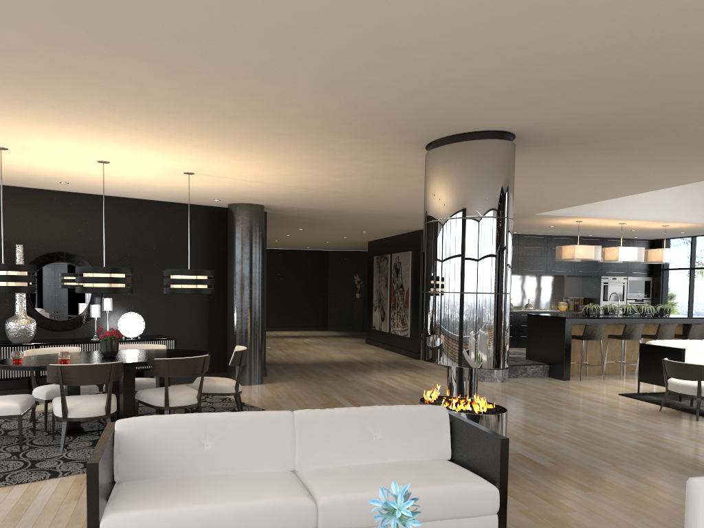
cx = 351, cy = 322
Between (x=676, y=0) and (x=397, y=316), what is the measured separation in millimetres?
11494

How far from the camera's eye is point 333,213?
10.1 meters

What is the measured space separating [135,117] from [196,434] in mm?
2525

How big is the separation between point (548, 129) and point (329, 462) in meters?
3.01

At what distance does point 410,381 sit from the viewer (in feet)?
32.2

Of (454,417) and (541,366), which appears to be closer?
(454,417)

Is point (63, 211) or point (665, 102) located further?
point (63, 211)

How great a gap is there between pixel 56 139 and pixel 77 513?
313 cm

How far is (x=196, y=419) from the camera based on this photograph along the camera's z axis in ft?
10.9

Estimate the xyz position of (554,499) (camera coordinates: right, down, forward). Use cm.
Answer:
(147, 129, 441)

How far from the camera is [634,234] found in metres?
13.1

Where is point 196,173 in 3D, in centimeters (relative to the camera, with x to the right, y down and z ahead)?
(-170, -163, 667)

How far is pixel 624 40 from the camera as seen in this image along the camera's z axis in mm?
2946

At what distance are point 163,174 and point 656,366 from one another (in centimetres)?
713

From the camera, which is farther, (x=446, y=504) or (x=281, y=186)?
(x=281, y=186)

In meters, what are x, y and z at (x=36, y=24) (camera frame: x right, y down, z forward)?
(-1.49, -1.41, 2.87)

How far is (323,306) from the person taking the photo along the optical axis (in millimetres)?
20611

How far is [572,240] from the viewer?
13.6 metres

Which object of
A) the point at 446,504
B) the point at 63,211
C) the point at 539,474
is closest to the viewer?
the point at 446,504

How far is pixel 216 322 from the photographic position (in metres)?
9.55

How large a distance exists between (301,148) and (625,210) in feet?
23.3

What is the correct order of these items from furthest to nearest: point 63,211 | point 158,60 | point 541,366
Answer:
point 541,366 > point 63,211 > point 158,60

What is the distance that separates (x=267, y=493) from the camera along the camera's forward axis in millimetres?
2937
